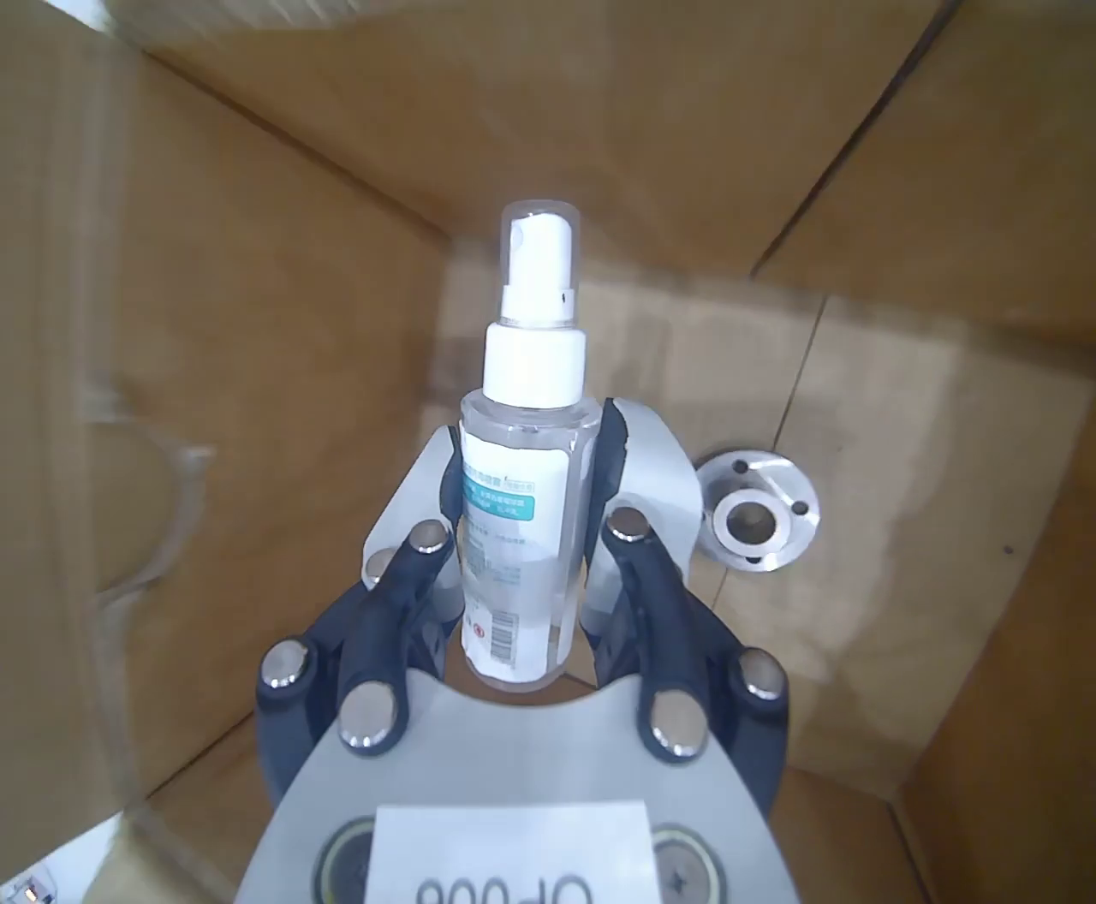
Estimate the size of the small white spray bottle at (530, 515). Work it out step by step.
Actual size ~ 13.7 cm
Edges: (530, 201), (530, 690)
Size in the image = 690 - 201 = 489 px
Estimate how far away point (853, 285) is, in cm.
15.1
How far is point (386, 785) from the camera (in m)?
0.051
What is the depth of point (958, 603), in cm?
16.1
